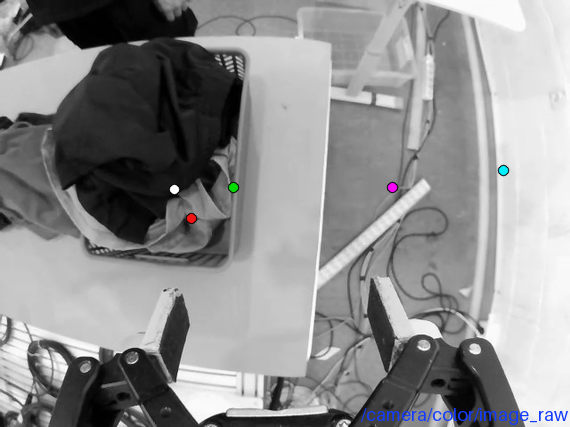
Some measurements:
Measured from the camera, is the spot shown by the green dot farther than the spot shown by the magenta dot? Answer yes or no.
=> No.
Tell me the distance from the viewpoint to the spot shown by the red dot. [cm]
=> The depth is 42.6 cm.
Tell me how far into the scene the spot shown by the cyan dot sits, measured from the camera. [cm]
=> Roughly 131.7 cm.
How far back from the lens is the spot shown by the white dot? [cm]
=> About 36.1 cm.
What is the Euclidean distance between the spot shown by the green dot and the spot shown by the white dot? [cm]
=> Best guess: 7.6 cm.
